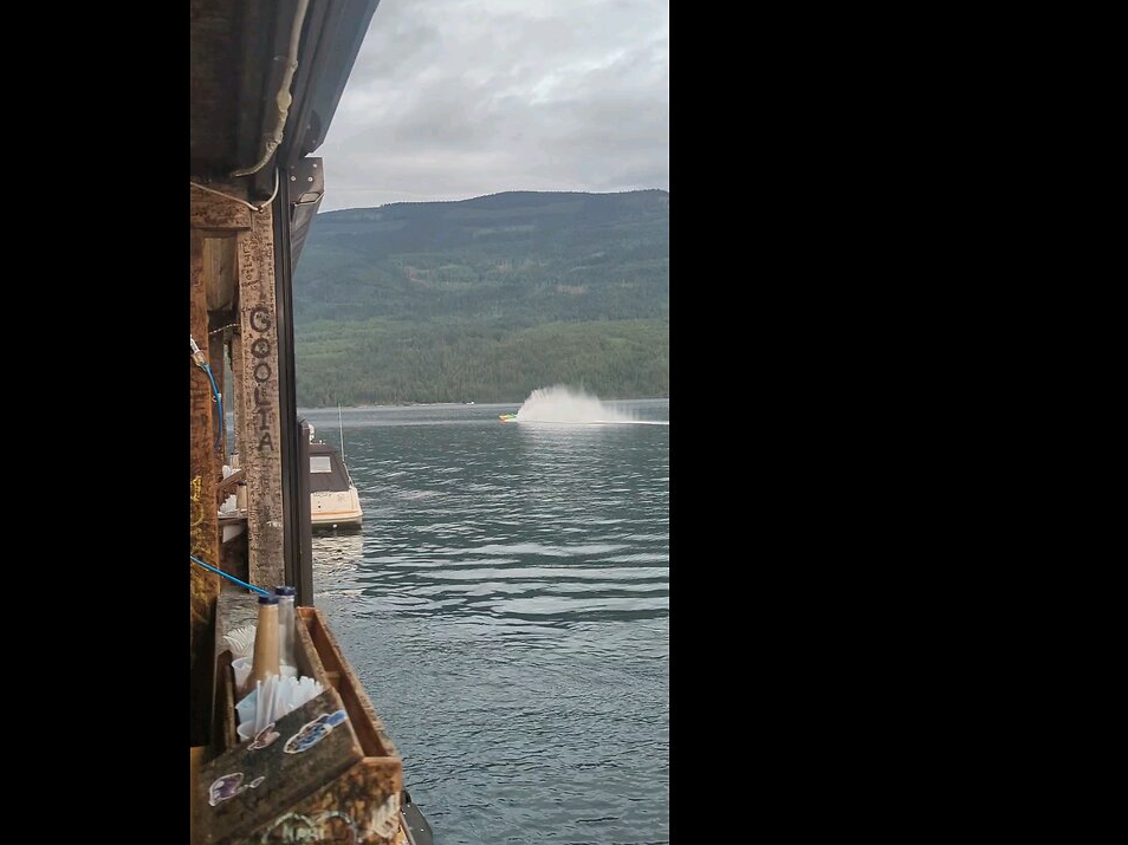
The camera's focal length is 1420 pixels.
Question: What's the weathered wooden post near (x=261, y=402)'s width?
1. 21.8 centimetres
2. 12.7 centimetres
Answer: 2

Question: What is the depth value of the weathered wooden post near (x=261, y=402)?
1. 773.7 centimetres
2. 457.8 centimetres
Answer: 2

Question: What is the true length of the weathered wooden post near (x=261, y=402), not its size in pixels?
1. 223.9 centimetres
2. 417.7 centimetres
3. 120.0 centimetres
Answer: 3

